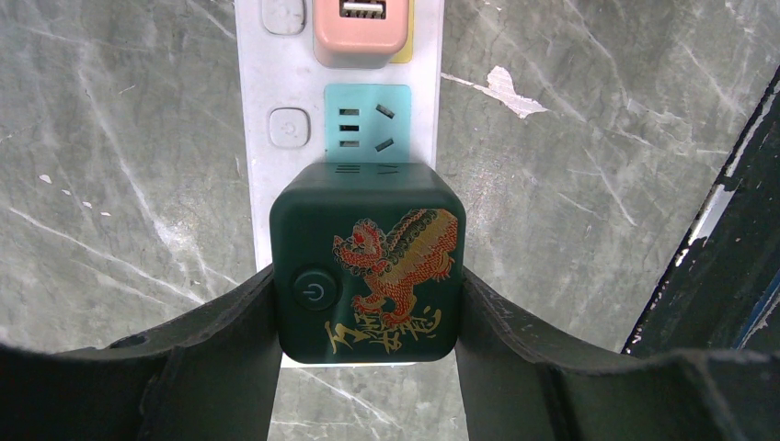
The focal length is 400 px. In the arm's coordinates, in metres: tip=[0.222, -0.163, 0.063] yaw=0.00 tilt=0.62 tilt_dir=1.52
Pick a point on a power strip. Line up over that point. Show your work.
Power strip: at (288, 80)
Spot straight below the gripper: (372, 269)
Gap right in the picture ≈ -0.032 m
Gap up in the picture ≈ 0.069 m
Picture right, in the arm's axes = (cos(yaw), sin(yaw)) = (cos(0.00), sin(0.00)) = (1.000, 0.000)
Picture up, in the arm's axes = (-sin(yaw), cos(yaw)) = (0.000, 1.000)
Move = gap right × picture right + gap up × picture up = -0.032 × (1.000, 0.000) + 0.069 × (0.000, 1.000) = (-0.032, 0.069) m
Goal = tip + move = (0.222, -0.163) + (-0.032, 0.069) = (0.190, -0.094) m
Distance to move = √((-0.032)² + 0.069²) = 0.076 m
Lined up already (within 0.02 m)? 0.076 ≥ 0.02, so no
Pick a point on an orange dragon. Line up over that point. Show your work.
Orange dragon: at (402, 257)
Spot straight below the gripper: (372, 269)
Gap right in the picture ≈ 0.009 m
Gap up in the picture ≈ 0.017 m
Picture right, in the arm's axes = (cos(yaw), sin(yaw)) = (cos(0.00), sin(0.00)) = (1.000, 0.000)
Picture up, in the arm's axes = (-sin(yaw), cos(yaw)) = (0.000, 1.000)
Move = gap right × picture right + gap up × picture up = 0.009 × (1.000, 0.000) + 0.017 × (0.000, 1.000) = (0.009, 0.017) m
Goal = tip + move = (0.222, -0.163) + (0.009, 0.017) = (0.231, -0.146) m
Distance to move = √(0.009² + 0.017²) = 0.019 m
Lined up already (within 0.02 m)? 0.019 < 0.02, so yes
